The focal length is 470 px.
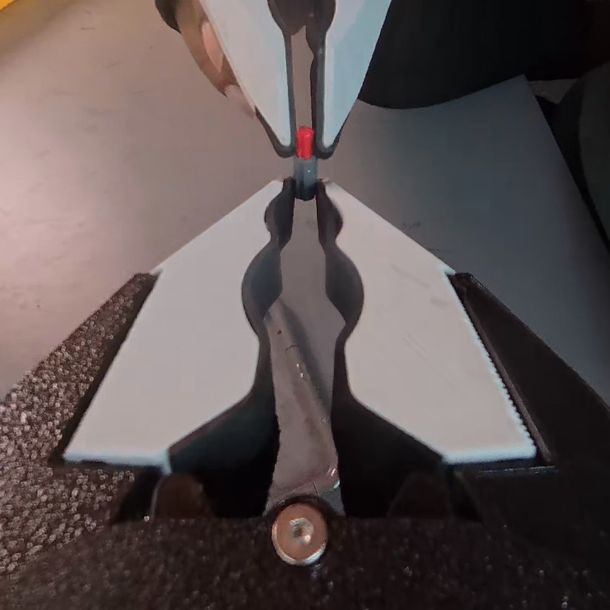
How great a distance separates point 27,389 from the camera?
0.249 ft

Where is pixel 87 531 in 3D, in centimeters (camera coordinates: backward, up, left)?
(-6.1, -2.6, 2.5)

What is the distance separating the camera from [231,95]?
19.7cm

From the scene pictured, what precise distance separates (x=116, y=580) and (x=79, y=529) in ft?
0.035

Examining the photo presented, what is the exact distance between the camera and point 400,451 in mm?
71

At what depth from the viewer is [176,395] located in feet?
0.246

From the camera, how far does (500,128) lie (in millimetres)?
256

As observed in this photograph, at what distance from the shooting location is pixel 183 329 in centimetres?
8.5

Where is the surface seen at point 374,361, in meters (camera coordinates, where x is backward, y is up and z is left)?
(-0.080, -0.008, -0.012)

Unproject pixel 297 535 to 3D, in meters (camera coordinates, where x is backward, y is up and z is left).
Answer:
(-0.057, -0.025, 0.001)

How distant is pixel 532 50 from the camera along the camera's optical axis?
26.8cm

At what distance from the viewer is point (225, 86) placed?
19.4 centimetres

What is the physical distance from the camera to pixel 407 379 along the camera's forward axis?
0.077 meters
